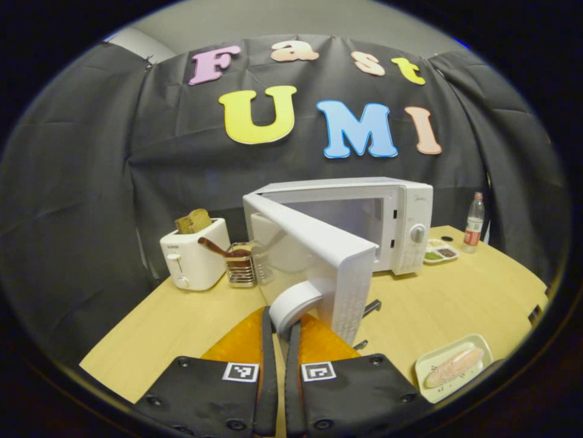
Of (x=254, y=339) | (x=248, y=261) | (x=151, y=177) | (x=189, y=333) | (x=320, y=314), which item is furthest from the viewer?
(x=151, y=177)

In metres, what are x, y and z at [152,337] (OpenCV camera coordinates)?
(-0.281, 0.277, 0.249)

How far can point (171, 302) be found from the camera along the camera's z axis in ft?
1.282

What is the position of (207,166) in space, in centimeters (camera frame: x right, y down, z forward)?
(-34.3, -24.9, 72.0)

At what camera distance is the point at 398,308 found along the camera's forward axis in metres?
0.326

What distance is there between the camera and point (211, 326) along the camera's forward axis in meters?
0.317

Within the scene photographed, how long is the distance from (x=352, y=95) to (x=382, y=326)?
96.7cm

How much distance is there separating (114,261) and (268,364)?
84.1 cm

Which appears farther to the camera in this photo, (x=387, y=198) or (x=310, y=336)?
(x=387, y=198)

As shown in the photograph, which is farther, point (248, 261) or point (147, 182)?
point (147, 182)

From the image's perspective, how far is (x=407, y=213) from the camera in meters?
0.384

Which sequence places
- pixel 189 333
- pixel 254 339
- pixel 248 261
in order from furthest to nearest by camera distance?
pixel 248 261, pixel 189 333, pixel 254 339

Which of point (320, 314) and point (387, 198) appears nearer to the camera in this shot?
point (320, 314)

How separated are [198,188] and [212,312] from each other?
0.579 metres

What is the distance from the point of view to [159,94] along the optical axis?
0.625 metres

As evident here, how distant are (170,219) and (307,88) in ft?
3.009

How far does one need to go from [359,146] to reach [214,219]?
672 mm

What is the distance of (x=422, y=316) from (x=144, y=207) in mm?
1096

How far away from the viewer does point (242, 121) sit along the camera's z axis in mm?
697

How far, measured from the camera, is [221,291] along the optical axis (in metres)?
0.459

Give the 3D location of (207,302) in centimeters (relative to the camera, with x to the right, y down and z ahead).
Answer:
(-20.6, 23.4, 40.8)

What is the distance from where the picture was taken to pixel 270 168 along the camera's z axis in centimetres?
75.3

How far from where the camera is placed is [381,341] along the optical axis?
0.247 m
